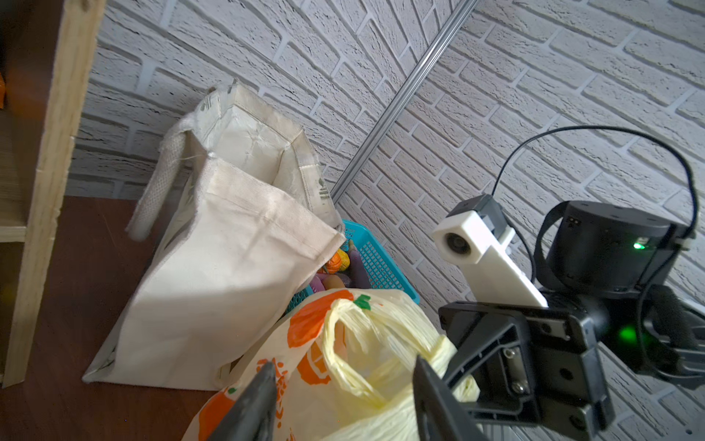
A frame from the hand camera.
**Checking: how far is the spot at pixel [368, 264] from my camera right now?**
Around 71.1 centimeters

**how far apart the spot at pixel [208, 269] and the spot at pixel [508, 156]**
Around 73.3 centimeters

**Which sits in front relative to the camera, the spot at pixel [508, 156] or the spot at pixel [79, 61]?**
The spot at pixel [79, 61]

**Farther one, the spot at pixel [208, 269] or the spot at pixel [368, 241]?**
The spot at pixel [368, 241]

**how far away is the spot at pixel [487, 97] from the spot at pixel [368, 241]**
Around 49.2 centimeters

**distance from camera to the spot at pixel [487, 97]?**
Around 67.4 centimeters

